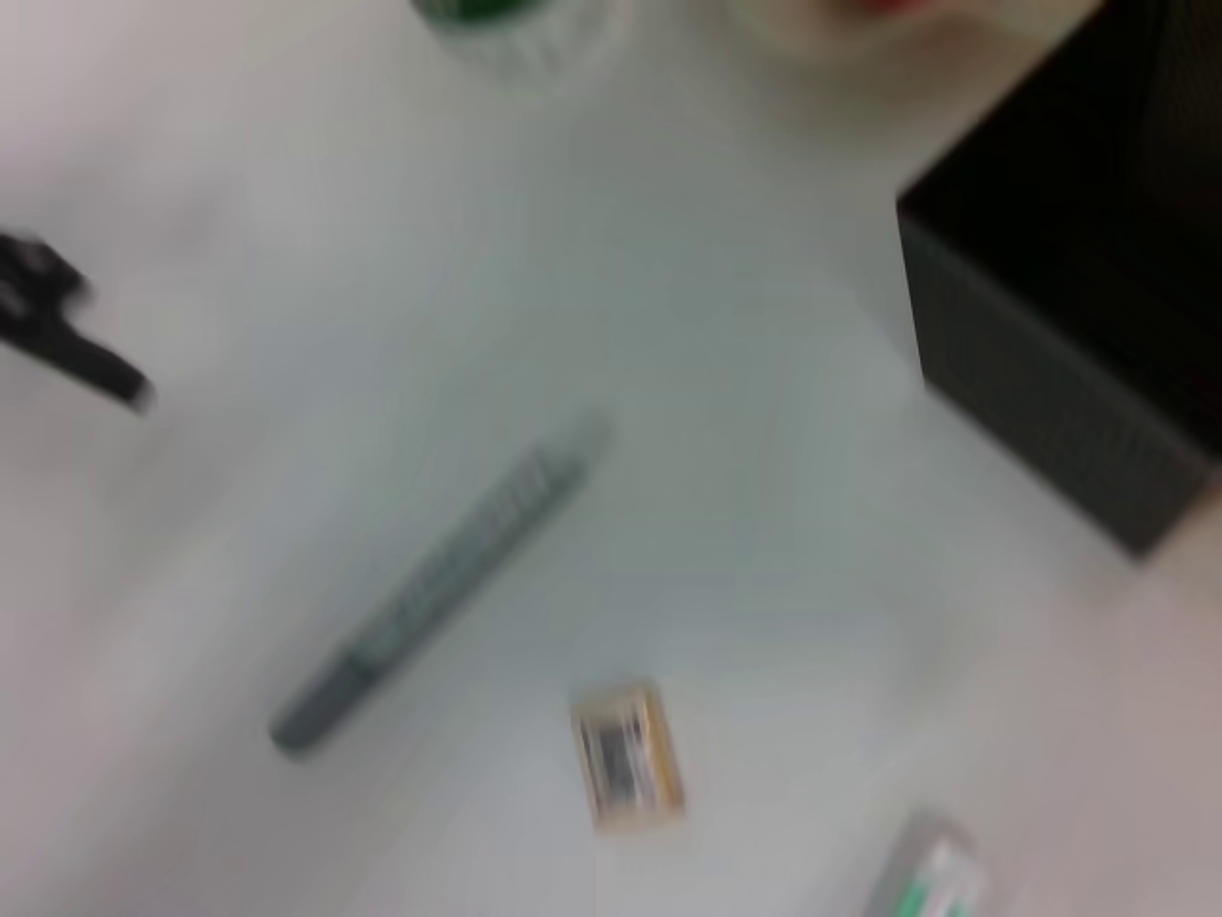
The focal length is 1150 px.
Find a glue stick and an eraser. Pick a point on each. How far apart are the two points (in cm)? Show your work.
Glue stick: pixel (930, 879), depth: about 27.3 cm
Eraser: pixel (629, 759), depth: about 29.4 cm
Offset across the image: about 7.4 cm
Depth offset = 29.4 - 27.3 = 2.1 cm
Total distance = sqrt(offset across the image^2 + depth offset^2) = sqrt(7.4^2 + 2.1^2) = 7.7 cm
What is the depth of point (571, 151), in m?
0.36
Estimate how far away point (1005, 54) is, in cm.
32.4
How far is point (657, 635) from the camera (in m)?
0.31
